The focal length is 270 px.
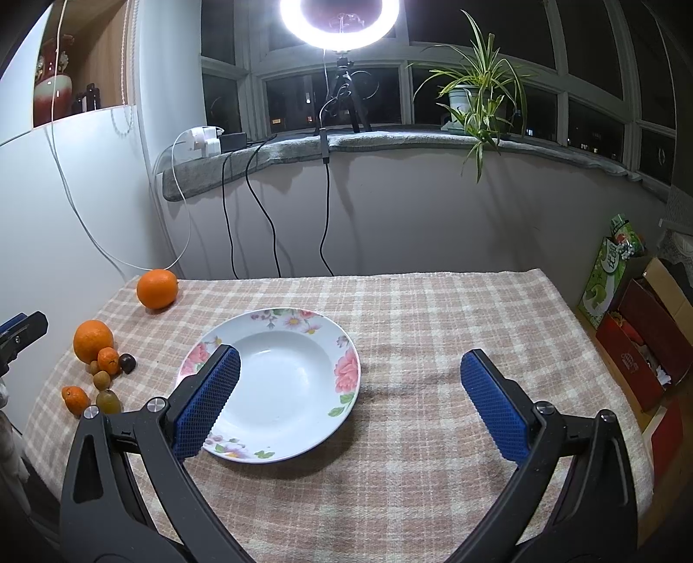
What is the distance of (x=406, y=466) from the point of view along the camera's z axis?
16.2 centimetres

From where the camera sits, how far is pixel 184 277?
655 mm

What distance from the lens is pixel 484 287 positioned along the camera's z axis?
1.145 ft

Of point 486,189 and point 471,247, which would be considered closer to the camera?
point 486,189

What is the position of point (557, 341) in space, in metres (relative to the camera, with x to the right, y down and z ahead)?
(0.251, 0.082, 0.240)

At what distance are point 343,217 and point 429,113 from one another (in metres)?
0.868

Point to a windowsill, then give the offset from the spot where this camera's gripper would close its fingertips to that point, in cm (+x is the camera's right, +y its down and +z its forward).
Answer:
(390, 143), offset (7.5, -27.7, 31.8)

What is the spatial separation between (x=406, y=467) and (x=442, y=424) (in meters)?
0.050

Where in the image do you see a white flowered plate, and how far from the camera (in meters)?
(277, 385), 0.238 meters

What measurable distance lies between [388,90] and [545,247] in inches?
38.16

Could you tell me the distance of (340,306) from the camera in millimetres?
343

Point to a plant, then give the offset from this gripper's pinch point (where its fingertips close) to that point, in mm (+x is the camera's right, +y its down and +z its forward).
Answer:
(471, 100), offset (205, -328, 214)

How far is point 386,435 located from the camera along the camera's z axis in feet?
0.619

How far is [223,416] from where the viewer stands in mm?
200

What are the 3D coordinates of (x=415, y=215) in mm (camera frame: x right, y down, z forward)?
(135, -120, 522)

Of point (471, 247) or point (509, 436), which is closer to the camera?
point (509, 436)

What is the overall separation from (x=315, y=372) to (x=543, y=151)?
0.590m

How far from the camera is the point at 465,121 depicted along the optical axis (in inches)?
13.19

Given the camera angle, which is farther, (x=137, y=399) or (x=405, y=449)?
(x=137, y=399)

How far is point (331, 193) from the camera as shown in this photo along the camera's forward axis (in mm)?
511
